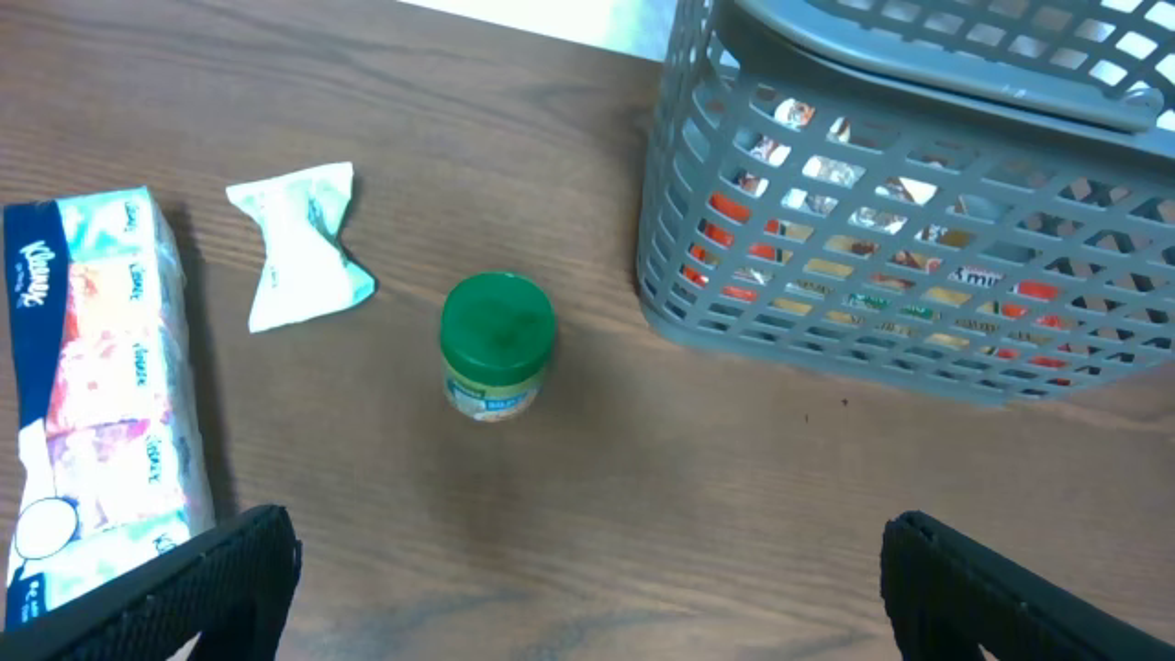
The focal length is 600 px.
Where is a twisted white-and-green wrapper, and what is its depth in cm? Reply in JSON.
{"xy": [303, 248], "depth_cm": 38.3}
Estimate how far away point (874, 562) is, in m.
0.399
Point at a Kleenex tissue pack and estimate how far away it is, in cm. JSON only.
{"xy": [92, 397], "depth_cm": 30.5}
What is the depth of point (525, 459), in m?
0.388
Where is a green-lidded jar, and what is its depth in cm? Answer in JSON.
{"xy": [500, 342], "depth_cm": 33.6}
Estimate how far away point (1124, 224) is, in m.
0.268
